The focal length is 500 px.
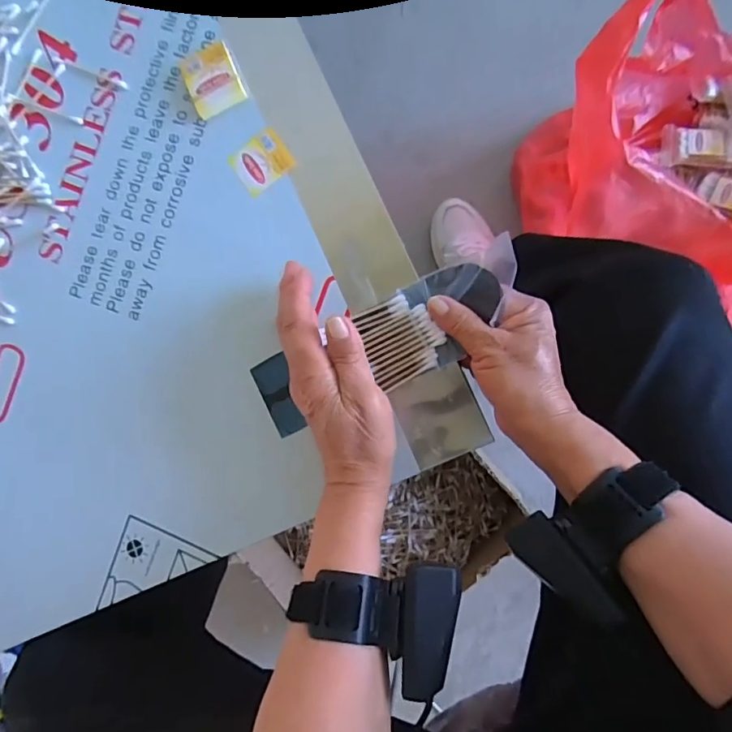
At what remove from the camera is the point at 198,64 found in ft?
1.273

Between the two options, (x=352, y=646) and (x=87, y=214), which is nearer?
(x=352, y=646)

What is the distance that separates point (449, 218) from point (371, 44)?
1.183 ft

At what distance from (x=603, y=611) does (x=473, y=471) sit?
0.475 m

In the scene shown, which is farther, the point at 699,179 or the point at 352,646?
the point at 699,179

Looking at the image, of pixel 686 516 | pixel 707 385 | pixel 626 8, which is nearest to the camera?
pixel 686 516

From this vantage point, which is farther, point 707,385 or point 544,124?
point 544,124

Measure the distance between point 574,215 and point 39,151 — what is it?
0.588 meters

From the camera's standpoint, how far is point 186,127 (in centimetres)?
40.2

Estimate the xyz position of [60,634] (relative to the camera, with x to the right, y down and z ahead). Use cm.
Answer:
(-27.7, 24.3, 45.1)

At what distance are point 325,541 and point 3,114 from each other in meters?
0.442

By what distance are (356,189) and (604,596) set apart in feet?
1.032

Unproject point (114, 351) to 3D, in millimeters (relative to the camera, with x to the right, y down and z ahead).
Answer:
(-208, -12, 412)

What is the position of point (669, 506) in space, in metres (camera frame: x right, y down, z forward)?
(0.162, 0.075, 0.265)

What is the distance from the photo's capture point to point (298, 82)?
382mm

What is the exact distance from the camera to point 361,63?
868 mm

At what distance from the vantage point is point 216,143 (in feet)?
1.303

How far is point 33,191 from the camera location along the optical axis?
0.414 meters

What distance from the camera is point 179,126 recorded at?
40.4 centimetres

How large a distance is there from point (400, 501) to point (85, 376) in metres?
0.462

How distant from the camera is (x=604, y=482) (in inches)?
10.92

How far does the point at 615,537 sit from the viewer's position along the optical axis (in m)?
0.273

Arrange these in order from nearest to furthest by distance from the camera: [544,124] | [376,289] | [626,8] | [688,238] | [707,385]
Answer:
[707,385], [376,289], [626,8], [688,238], [544,124]
